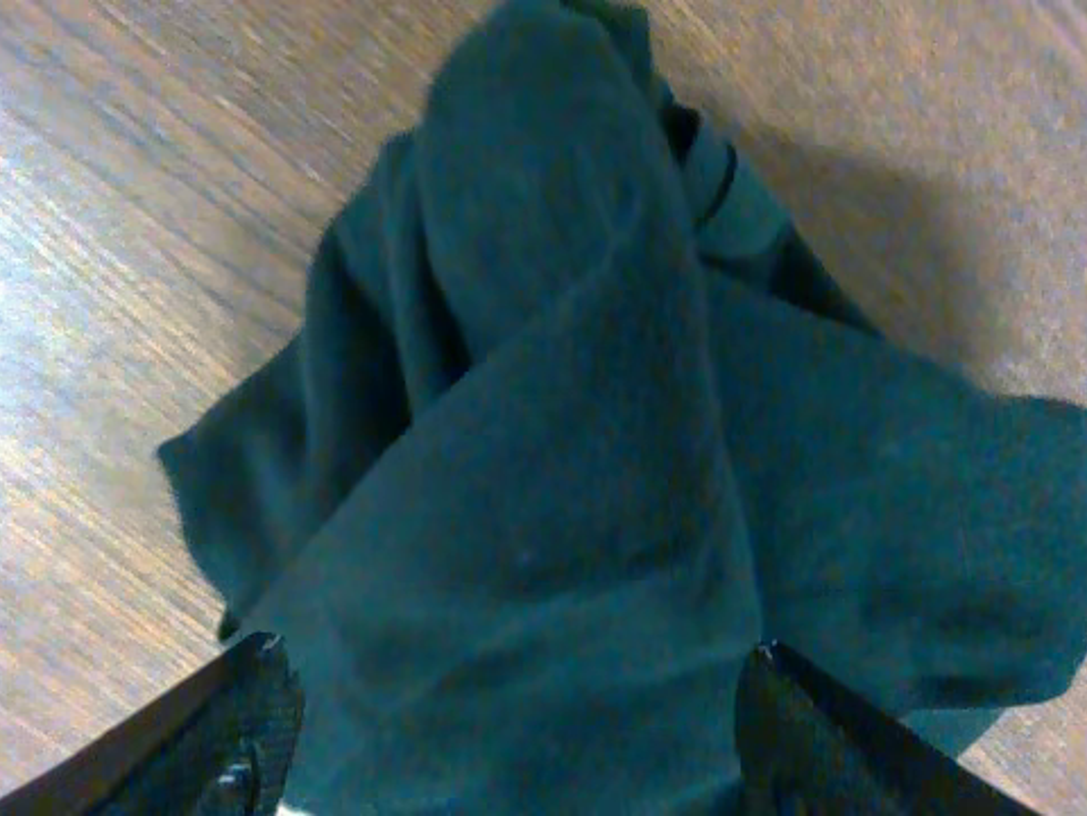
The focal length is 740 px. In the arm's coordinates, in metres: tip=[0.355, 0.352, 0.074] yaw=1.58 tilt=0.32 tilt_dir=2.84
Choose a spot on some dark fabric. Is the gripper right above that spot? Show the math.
Dark fabric: at (585, 463)
Spot straight below the gripper: (484, 510)
Offset right in the picture ~ 0.010 m
Offset up in the picture ~ 0.025 m
Picture right, in the arm's axes = (cos(yaw), sin(yaw)) = (cos(1.58), sin(1.58)) = (-0.009, 1.000)
Picture up, in the arm's axes = (-sin(yaw), cos(yaw)) = (-1.000, -0.009)
Move = offset right * picture right + offset up * picture up = 0.010 * (-0.009, 1.000) + 0.025 * (-1.000, -0.009) = (-0.025, 0.010) m
New position = tip + move = (0.355, 0.352) + (-0.025, 0.010) = (0.330, 0.362) m
Distance to move = sqrt((-0.025)**2 + 0.010**2) = 0.027 m
Lined up (within 0.02 m)? 0.027 >= 0.02, so no
